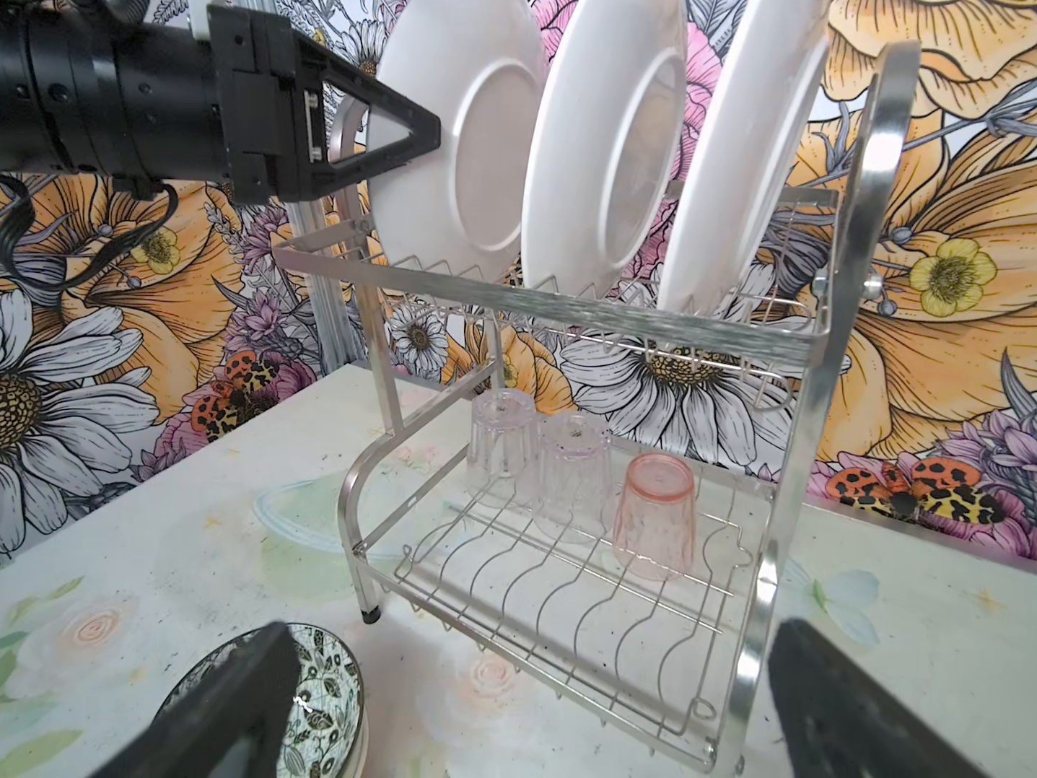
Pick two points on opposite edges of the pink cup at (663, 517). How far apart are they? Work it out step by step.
True size: about 6.6 cm
Edge pixels: (615, 516), (696, 518)
Size in pixels = sqrt((696 - 615)^2 + (518 - 516)^2) = 81 px
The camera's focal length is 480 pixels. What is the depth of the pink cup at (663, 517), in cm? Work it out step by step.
Depth = focal length * true size / size in pixels = 480 * 6.6 / 81 = 39.1 cm
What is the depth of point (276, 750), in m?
0.085
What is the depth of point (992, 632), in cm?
41.9
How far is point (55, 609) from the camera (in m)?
0.480
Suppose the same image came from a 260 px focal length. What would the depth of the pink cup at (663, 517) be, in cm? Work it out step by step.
Depth = focal length * true size / size in pixels = 260 * 6.6 / 81 = 21.2 cm
